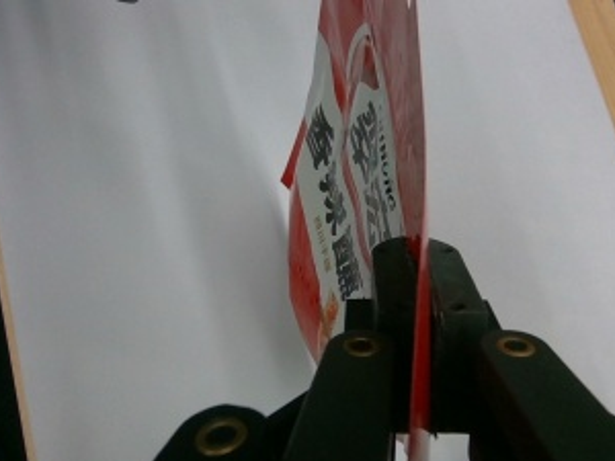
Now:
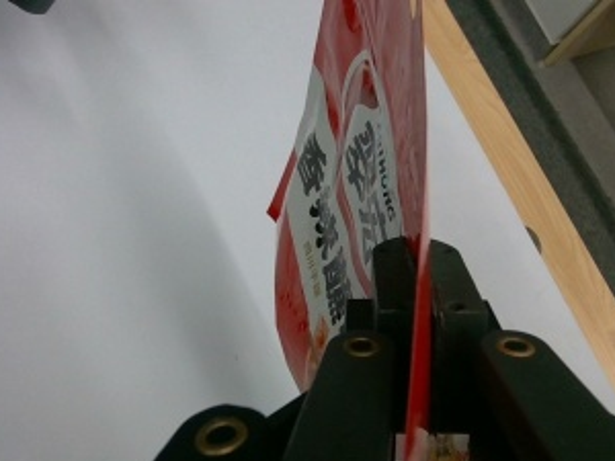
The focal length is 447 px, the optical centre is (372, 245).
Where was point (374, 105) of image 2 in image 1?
moved
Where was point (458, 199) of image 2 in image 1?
[600, 249]
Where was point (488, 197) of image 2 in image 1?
out of view
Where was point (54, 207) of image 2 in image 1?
[152, 199]
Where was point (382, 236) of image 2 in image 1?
moved
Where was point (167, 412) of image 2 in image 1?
hidden
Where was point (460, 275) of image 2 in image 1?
on the gripper
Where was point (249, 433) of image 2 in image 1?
on the gripper
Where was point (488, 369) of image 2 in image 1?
on the gripper
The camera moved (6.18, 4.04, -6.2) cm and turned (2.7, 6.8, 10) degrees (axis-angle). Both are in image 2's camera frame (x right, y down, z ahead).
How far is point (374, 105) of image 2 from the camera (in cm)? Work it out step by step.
In image 1: it moved, so can't triangulate
Estimated depth ≈ 12.8 cm
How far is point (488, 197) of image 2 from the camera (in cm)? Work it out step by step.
In image 1: out of view, so can't triangulate
Estimated depth ≈ 48.7 cm
